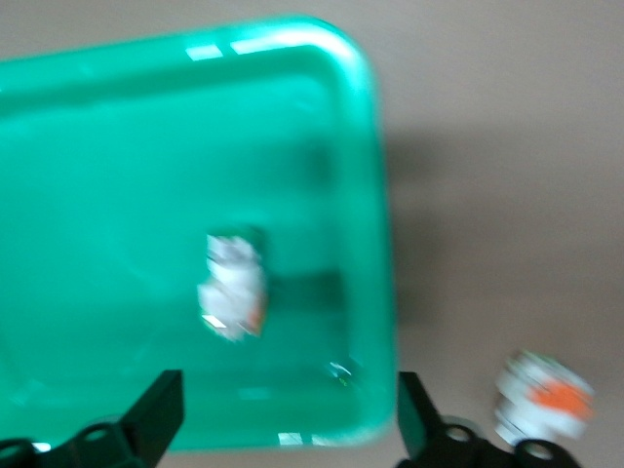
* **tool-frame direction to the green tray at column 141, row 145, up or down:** up
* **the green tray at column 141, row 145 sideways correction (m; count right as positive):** -0.095
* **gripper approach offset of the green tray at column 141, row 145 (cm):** 7.3
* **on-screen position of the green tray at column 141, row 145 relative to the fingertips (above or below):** above
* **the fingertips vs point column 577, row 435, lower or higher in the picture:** higher
